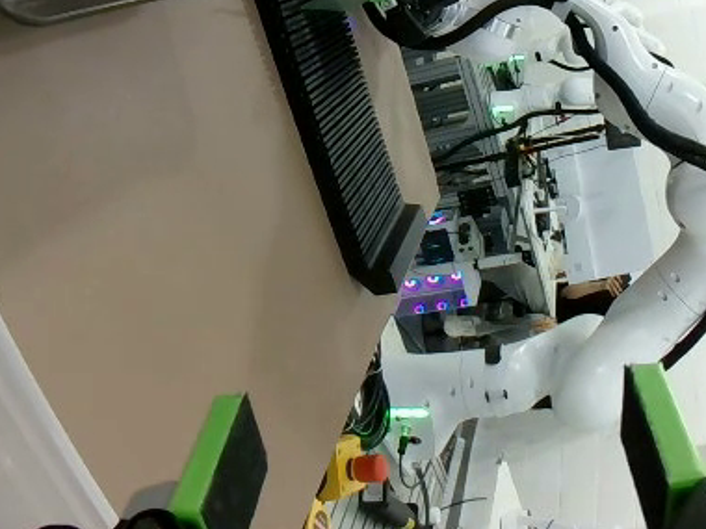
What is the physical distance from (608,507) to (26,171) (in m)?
3.556

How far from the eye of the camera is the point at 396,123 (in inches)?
36.94

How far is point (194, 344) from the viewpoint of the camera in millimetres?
476

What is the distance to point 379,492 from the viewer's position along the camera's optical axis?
98.6 centimetres

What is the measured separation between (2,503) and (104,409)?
0.125 metres

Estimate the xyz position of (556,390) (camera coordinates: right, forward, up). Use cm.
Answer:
(30.2, 97.1, -19.4)

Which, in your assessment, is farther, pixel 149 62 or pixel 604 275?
pixel 604 275

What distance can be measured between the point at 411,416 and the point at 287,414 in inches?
19.45

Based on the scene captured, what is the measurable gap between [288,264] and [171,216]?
16.9 cm

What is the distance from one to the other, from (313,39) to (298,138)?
0.112 m

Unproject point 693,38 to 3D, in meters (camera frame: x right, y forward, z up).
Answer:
(2.196, 3.788, 1.448)

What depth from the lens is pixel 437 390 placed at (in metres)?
1.030

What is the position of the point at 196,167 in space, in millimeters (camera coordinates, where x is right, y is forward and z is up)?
(-122, 508, 73)

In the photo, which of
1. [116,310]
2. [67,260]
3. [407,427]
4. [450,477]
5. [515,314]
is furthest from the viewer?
[515,314]

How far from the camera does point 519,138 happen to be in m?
2.623

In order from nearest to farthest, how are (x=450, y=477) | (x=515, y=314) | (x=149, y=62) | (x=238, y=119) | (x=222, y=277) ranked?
(x=149, y=62) < (x=222, y=277) < (x=238, y=119) < (x=450, y=477) < (x=515, y=314)

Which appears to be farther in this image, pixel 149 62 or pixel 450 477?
pixel 450 477

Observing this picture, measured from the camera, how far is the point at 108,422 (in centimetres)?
38.3

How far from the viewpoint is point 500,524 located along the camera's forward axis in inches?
52.79

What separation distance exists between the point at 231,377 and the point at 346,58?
0.424m

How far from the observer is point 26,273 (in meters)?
0.342

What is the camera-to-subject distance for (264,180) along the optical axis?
604mm

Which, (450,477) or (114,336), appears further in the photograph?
(450,477)
